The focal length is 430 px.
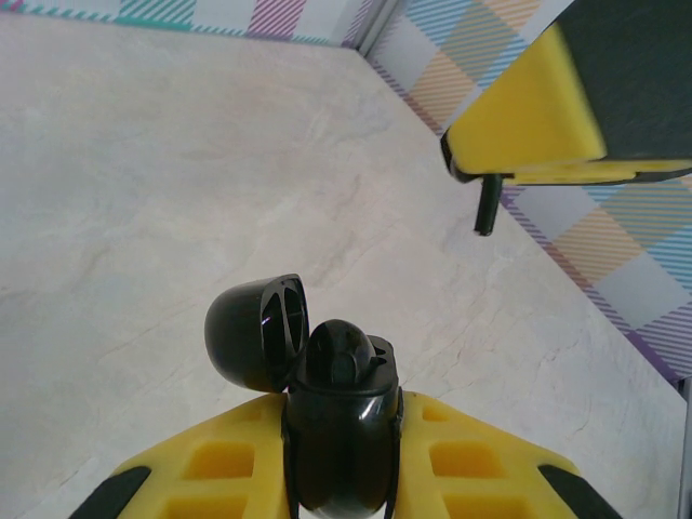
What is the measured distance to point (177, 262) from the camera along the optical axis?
0.298 metres

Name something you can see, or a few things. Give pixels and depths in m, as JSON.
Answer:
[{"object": "earbud", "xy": [344, 351], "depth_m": 0.072}, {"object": "black charging case", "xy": [337, 433], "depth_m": 0.067}]

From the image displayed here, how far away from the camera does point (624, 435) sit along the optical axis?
43.6 centimetres

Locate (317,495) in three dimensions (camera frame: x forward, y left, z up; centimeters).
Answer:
(7.0, 0.4, -3.9)

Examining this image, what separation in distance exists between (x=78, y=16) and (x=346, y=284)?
37.5 cm

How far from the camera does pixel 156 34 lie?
45.1 cm

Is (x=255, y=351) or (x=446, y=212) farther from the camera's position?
(x=446, y=212)

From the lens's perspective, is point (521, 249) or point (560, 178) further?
point (521, 249)

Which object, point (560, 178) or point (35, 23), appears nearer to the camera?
point (560, 178)

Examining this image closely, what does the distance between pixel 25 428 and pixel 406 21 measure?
0.758m

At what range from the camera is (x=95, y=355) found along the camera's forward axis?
0.774 ft

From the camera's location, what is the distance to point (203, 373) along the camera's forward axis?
26.0 centimetres

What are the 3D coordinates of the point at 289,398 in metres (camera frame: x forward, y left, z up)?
(0.073, 0.009, -0.024)

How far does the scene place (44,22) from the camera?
1.242 ft

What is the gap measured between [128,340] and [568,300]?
1.703 ft

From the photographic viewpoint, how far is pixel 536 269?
56.0 cm

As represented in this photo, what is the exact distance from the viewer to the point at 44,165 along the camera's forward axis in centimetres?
29.1

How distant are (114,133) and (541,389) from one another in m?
0.448
